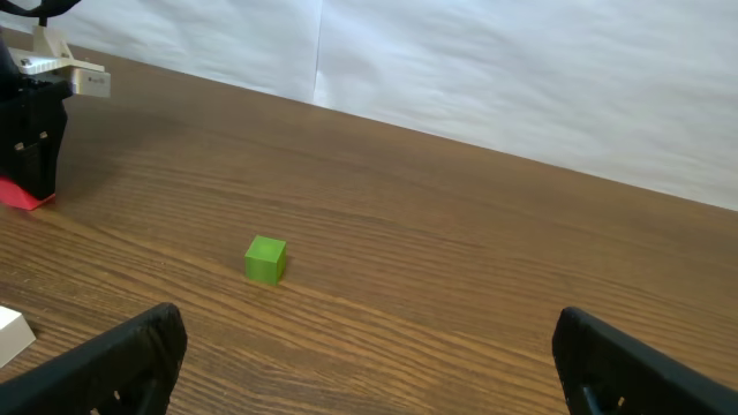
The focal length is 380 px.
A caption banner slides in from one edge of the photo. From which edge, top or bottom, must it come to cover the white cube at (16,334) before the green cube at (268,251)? Bottom.
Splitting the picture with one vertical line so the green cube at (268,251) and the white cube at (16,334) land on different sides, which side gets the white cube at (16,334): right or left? Left.
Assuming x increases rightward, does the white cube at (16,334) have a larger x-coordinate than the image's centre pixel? No.
